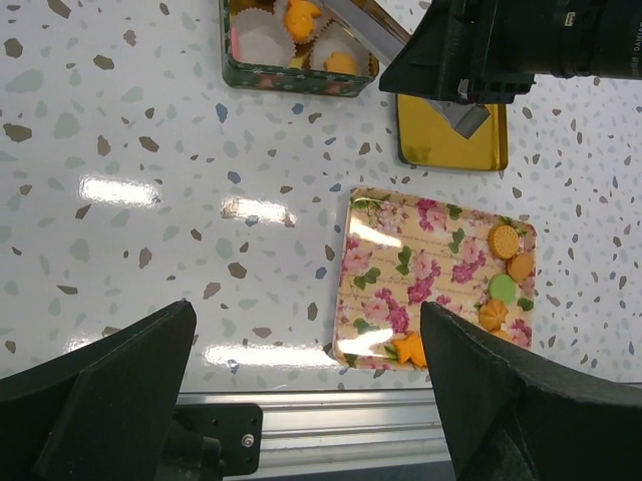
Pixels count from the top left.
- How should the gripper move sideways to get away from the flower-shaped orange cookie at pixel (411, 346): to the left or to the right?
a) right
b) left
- b
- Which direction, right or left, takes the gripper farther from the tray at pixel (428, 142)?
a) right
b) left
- b
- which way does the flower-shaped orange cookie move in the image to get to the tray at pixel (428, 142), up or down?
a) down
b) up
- b
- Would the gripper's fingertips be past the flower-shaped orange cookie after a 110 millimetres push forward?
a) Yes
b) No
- b
